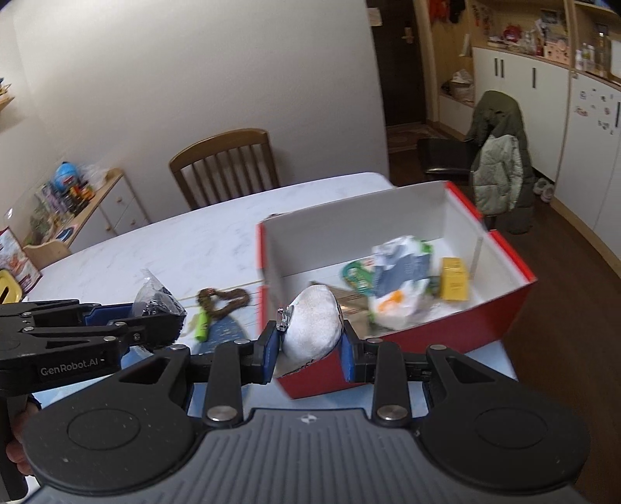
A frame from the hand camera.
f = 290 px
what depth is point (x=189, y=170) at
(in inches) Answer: 46.4 inches
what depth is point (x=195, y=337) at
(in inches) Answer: 15.2 inches
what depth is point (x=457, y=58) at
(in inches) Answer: 79.7 inches
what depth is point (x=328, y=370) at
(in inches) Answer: 10.1 inches
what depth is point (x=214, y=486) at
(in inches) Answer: 1.4 inches
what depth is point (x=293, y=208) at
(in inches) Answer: 23.6 inches
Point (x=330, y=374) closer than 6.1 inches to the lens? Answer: no
